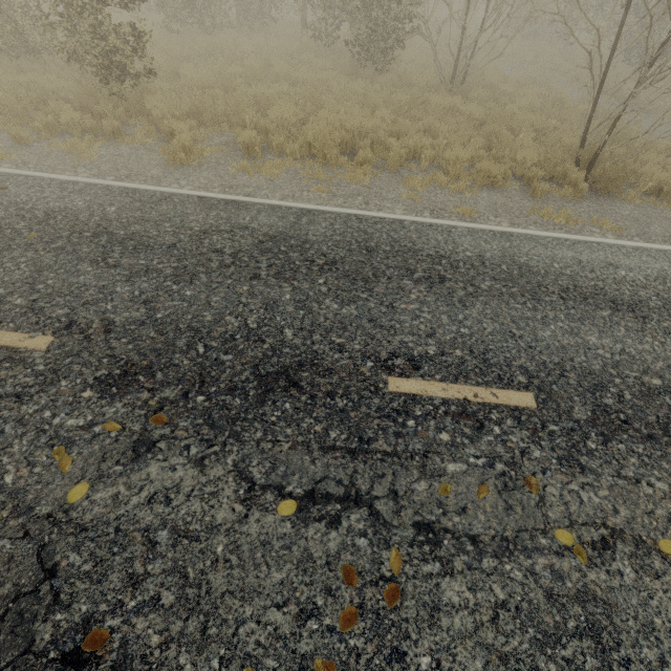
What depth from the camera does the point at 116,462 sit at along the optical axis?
273 cm

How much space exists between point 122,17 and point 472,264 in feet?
75.3

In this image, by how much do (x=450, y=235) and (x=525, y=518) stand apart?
14.0 ft

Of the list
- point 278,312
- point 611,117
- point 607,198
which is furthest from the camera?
point 607,198

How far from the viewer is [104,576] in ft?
7.43

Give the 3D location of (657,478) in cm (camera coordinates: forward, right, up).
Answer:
(299, 287, -127)

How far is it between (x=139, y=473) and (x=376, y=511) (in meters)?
1.92

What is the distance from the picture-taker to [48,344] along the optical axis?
342 cm

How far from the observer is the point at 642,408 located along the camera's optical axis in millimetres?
3463

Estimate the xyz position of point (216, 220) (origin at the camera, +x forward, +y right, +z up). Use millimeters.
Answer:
(5285, -1875, 1809)

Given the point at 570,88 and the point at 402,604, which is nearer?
the point at 402,604

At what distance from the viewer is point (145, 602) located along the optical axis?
2.20 m

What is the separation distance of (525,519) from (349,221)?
4.66 metres

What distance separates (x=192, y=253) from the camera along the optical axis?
4637 mm

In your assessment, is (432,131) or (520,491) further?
(432,131)

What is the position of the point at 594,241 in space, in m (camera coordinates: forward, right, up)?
(5.86, 4.53, 1.64)

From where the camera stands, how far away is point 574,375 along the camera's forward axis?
145 inches

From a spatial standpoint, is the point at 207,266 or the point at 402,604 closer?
the point at 402,604

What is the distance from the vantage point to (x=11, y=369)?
3.20m

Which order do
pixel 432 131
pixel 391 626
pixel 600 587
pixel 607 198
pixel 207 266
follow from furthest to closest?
pixel 432 131, pixel 607 198, pixel 207 266, pixel 600 587, pixel 391 626

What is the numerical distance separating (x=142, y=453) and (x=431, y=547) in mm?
2422

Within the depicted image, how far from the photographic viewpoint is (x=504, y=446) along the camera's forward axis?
3078 millimetres

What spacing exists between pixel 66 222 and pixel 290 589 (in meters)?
5.60
